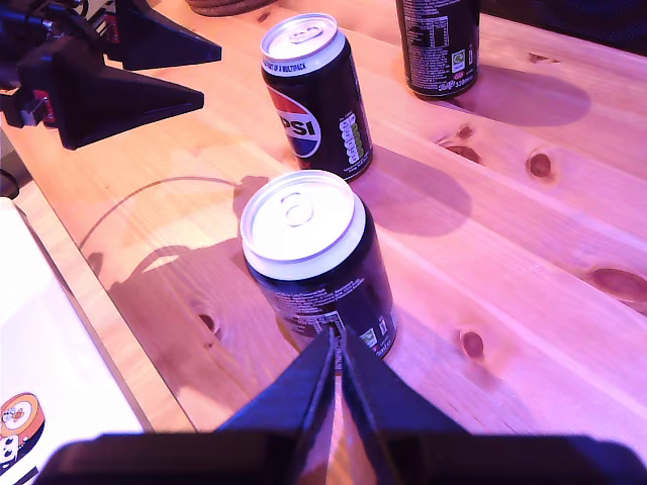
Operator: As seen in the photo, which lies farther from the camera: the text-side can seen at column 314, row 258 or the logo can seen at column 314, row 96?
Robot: logo can
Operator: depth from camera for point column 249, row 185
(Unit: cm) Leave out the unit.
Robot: 40.5
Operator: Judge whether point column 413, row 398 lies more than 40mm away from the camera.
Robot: Yes.
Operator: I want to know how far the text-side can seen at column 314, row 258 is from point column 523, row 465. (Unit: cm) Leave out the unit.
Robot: 14.6
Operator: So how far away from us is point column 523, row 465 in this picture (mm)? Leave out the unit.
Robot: 53
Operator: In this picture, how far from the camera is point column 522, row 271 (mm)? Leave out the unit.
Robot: 290
